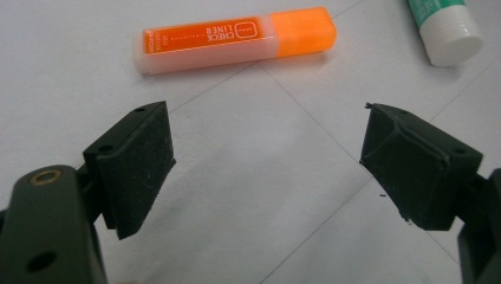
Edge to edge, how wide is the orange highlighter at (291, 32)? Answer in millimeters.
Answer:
About 24 millimeters.
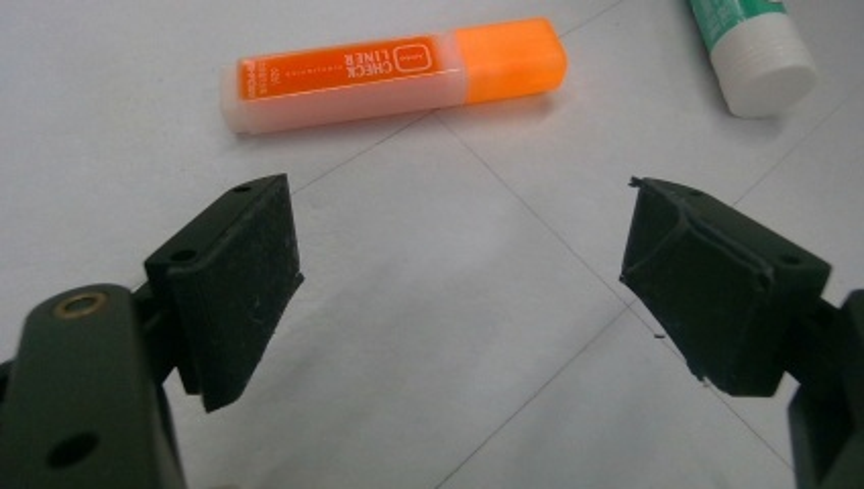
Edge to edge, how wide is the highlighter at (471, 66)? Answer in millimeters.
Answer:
About 24 millimeters.
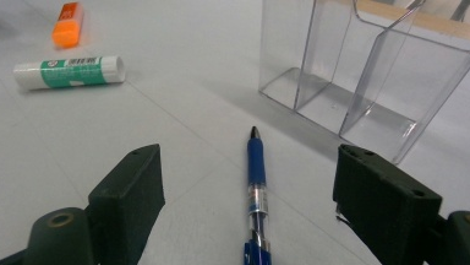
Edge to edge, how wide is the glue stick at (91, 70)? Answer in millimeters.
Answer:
About 25 millimeters.
